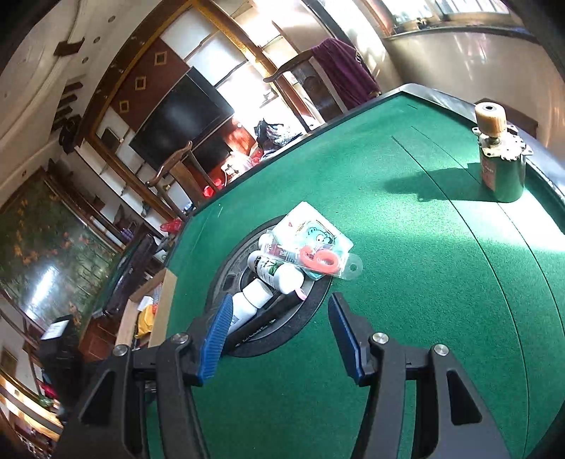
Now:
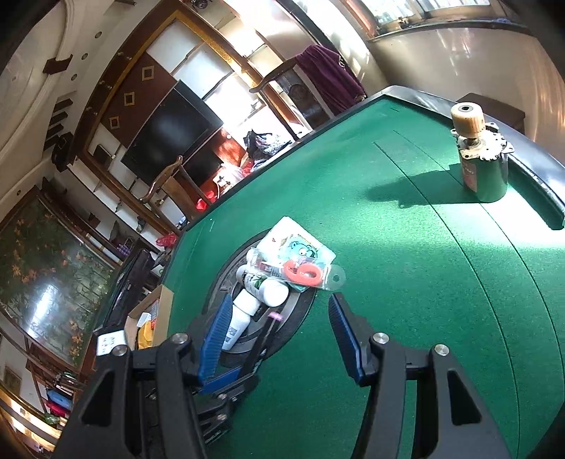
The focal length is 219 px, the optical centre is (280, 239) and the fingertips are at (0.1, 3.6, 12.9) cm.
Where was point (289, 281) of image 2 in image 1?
[305, 267]
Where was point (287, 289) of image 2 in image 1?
[303, 276]
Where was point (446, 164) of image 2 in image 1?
[464, 162]
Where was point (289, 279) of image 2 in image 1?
[305, 265]
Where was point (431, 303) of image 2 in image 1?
[449, 297]
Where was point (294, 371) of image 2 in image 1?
[304, 362]
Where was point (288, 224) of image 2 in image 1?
[306, 209]
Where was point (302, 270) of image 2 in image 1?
[319, 257]
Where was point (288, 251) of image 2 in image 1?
[305, 236]
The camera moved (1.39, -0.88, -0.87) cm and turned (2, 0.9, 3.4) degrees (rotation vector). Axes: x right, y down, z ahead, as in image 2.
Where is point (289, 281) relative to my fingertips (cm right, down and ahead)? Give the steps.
Match in image 1: (305, 267)
Lens distortion: too large to triangulate
Depth by eye ≈ 22.7 cm
Right of the camera = (x - centre x) · depth / focal length = (289 - 280) · 22.7 / 219 = 0.9 cm
Down from the camera = (y - centre y) · depth / focal length = (281 - 239) · 22.7 / 219 = 4.4 cm
From the fingertips = (right, down, depth) - fingertips = (0.9, 4.4, 22.7) - (0.1, 3.6, 12.9) = (0.8, 0.8, 9.8) cm
Would the fingertips close on that exact spot? no
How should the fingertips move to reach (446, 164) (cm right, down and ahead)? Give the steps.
Match in image 1: (464, 162)
Lens distortion: too large to triangulate
Depth by eye ≈ 20.4 cm
Right of the camera ≈ 21.0 cm
Down from the camera ≈ -9.6 cm
From the fingertips = (right, down, depth) - fingertips = (21.0, -9.6, 20.4) - (0.1, 3.6, 12.9) = (20.9, -13.2, 7.5) cm
Would the fingertips close on that exact spot? no
